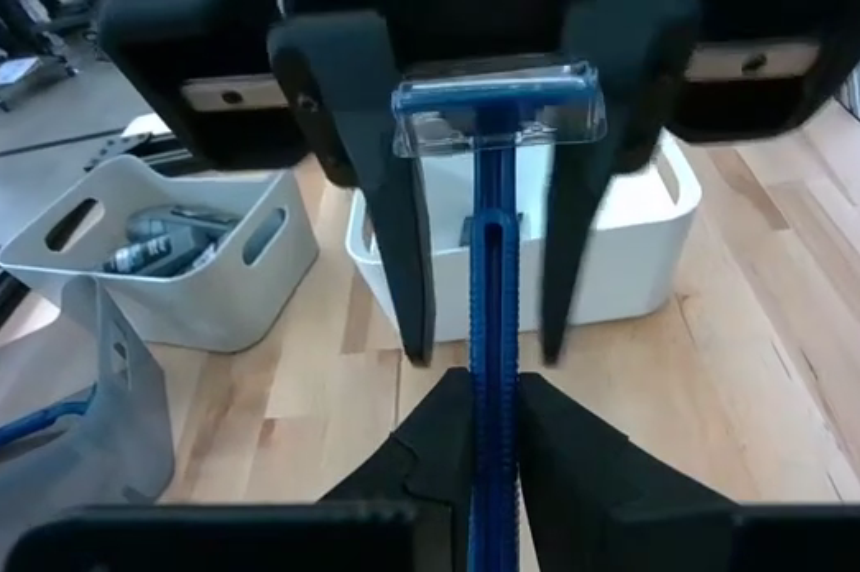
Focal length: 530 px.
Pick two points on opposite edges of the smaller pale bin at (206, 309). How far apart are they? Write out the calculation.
Actual span ≈ 21.7 cm
Edges: (12, 239), (310, 266)
Apparent span = √((310 − 12)² + (266 − 239)²) = 299 px
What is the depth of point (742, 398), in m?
0.279
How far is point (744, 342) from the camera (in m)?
0.301
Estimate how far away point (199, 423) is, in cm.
33.9
